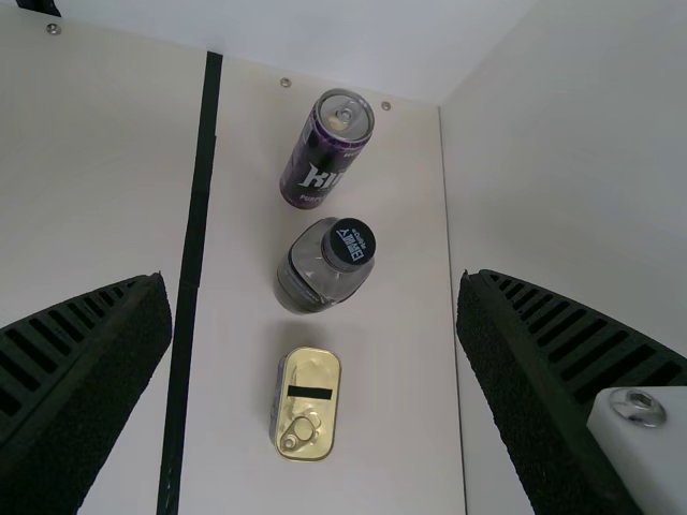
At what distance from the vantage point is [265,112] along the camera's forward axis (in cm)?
51.4

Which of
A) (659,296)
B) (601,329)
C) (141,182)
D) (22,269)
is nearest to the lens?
(601,329)

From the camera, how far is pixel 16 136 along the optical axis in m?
0.414

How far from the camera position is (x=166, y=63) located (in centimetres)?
48.8

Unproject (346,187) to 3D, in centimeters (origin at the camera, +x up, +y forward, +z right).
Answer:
(8.6, 52.3, 0.2)

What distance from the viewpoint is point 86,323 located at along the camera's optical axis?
8.1 centimetres

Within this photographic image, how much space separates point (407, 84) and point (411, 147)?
8.5 centimetres

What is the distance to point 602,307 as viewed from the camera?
0.337m

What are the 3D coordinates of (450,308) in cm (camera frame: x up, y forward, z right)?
(-6.4, 52.6, 13.2)

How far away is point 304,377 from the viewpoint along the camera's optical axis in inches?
15.70

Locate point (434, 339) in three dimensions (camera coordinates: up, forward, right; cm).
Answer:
(-9.9, 50.6, 10.8)

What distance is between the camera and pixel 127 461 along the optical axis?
0.371 meters

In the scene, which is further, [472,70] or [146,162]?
[472,70]

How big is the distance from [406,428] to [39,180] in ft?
1.498

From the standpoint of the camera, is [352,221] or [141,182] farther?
[141,182]

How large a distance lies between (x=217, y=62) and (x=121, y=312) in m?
0.505

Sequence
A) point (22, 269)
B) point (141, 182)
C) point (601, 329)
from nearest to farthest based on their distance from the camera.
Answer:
point (601, 329) < point (22, 269) < point (141, 182)

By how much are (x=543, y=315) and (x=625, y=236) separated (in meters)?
0.296

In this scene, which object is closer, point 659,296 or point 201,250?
point 659,296

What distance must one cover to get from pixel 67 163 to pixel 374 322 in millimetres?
363

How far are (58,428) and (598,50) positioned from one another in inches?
17.84

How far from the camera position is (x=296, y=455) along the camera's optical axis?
0.376 meters

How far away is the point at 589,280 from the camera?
0.351 meters
